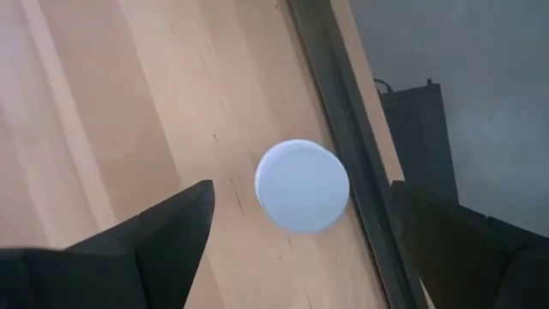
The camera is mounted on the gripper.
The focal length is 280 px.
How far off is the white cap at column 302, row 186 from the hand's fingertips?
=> It's 0.7 centimetres.
